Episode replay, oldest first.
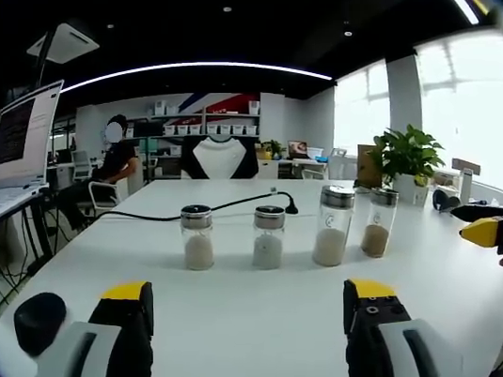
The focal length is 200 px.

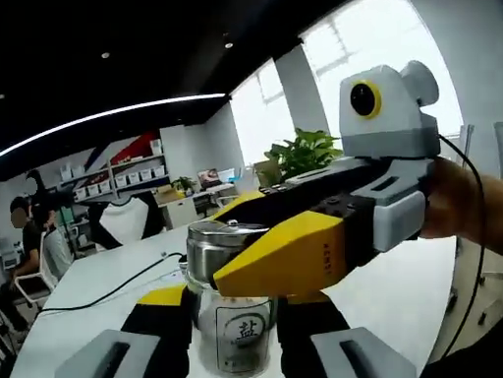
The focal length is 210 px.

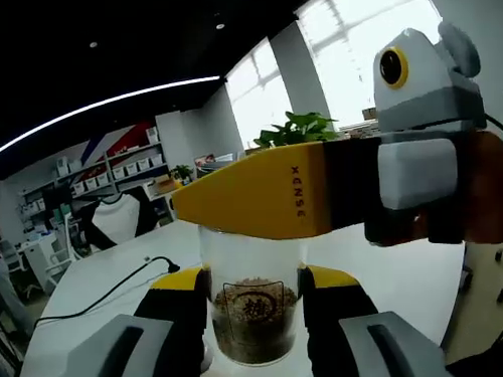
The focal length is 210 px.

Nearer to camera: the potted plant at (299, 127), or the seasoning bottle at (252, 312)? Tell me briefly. The seasoning bottle is closest.
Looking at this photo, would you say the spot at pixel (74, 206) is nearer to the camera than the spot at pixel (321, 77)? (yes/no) No
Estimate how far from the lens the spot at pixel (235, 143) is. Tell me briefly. Somewhere near 4.68 m.
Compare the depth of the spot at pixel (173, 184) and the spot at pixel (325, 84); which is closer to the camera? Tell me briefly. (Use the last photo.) The spot at pixel (325, 84), I think.
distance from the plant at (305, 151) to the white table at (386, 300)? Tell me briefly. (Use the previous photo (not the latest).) Looks like 0.75 m.
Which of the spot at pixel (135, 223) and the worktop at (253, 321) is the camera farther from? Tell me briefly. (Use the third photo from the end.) The spot at pixel (135, 223) sits farther back.
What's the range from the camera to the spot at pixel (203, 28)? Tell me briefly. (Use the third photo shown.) Roughly 2.38 m.
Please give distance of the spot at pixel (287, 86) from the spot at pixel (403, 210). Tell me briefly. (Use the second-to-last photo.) Best guess: 3.27 m.
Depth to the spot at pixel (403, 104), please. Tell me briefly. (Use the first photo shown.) Roughly 2.01 m from the viewpoint.
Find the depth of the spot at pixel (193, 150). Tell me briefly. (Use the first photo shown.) Roughly 1.15 m from the viewpoint.
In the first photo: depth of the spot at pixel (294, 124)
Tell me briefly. 5.28 m from the camera.
